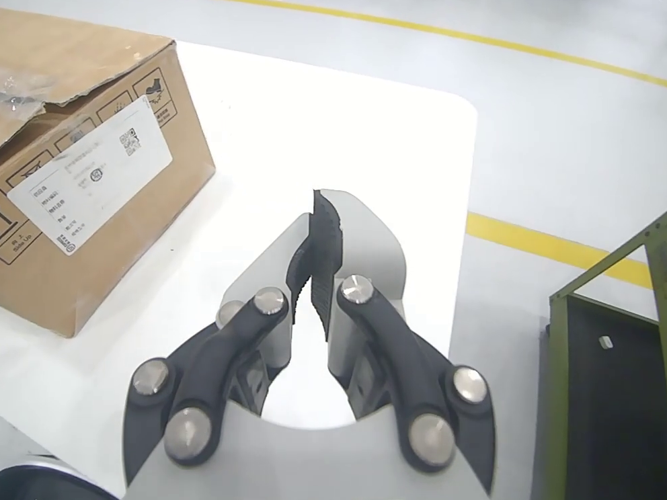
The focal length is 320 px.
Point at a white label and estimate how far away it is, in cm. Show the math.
Pixel: (70, 197)
Edges: (37, 226), (154, 116)
Size in the image = sqrt((154 - 37)^2 + (226 - 116)^2) = 161 px
Physical size ≈ 12.9 cm
Distance from the camera = focal length * physical size / size in the image = 320 * 12.9 / 161 = 25.6 cm
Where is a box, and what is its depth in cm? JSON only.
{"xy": [52, 145], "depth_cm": 22.4}
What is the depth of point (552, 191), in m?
1.224
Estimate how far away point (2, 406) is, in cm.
26.0
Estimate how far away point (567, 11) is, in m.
2.249
